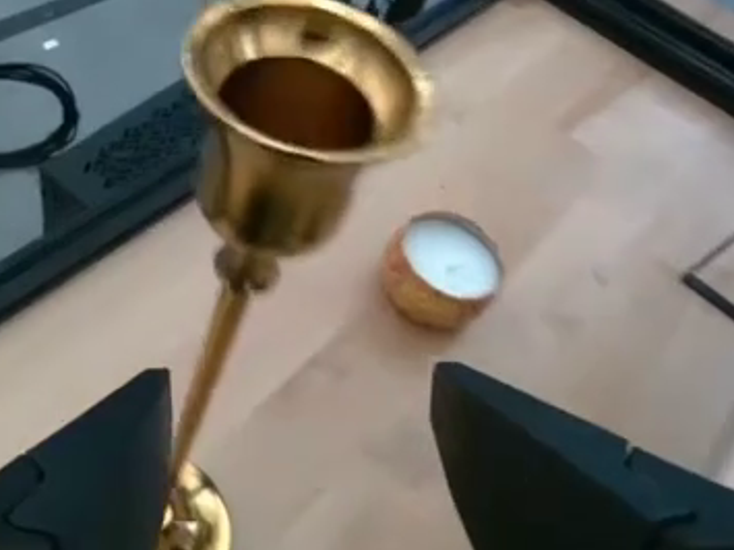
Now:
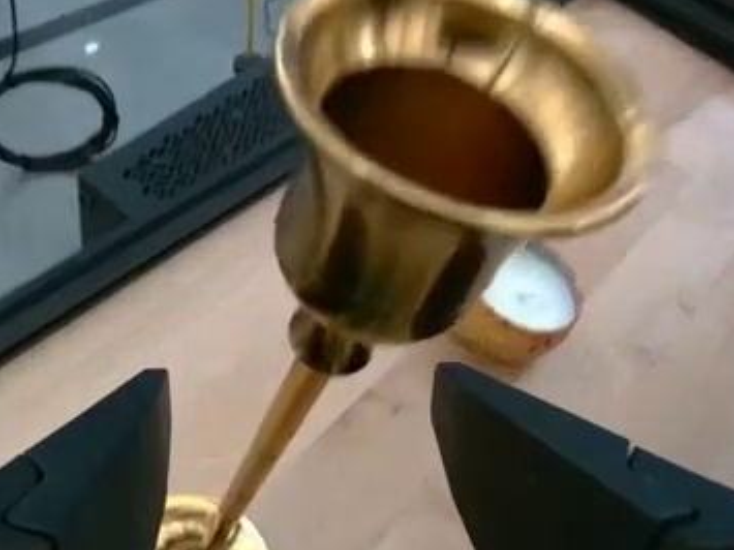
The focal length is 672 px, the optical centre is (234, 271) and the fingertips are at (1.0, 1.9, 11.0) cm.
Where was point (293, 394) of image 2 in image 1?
[222, 321]
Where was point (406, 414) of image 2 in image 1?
[350, 379]
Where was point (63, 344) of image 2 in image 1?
[31, 320]
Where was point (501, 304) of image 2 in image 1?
[431, 276]
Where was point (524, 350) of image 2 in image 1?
[454, 316]
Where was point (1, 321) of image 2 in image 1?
out of view
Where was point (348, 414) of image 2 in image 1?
[294, 381]
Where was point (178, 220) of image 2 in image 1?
[137, 206]
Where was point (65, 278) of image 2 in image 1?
[30, 260]
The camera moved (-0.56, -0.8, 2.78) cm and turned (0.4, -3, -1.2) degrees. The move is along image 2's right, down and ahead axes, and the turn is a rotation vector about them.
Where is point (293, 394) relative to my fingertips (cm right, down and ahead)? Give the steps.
In image 1: (222, 321)
Lens distortion: small
Corrected for the turn = (222, 321) rotated by (-0.4, 3, 1.2) degrees = (256, 326)
Parallax in y = 326 - 394 = -68 px
Pixels from centre = 326 - 271 = 55 px
Depth = (focal length · move down - pixels from centre · move ahead) / parallax = (672 · (-0.8) - 55 · 2.78) / (-68) = (-537.6 - 152.9) / (-68) = -690.5 / (-68) = 10.2 cm
Right of the camera = (x - centre x) · depth / focal length = (293 - 234) · 10.2 / 672 = 0.9 cm
Down from the camera = (y - centre y) · depth / focal length = (394 - 271) · 10.2 / 672 = 1.9 cm
From the fingertips = (right, down, depth) - fingertips = (0.9, 1.9, 10.2) - (1.0, 1.9, 11.0) = (-0.1, 0.0, -0.8) cm
Is that point where the fingertips would close? yes
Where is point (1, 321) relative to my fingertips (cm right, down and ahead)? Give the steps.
In image 1: out of view, so can't triangulate
Depth ≈ 28.3 cm
Right of the camera = (x - centre x) · depth / focal length = (1 - 234) · 28.3 / 672 = -9.8 cm
Down from the camera = (y - centre y) · depth / focal length = (321 - 271) · 28.3 / 672 = 2.1 cm
From the fingertips = (right, down, depth) - fingertips = (-9.8, 2.1, 28.3) - (1.0, 1.9, 11.0) = (-10.8, 0.2, 17.3) cm
Is that point where the fingertips would close? no
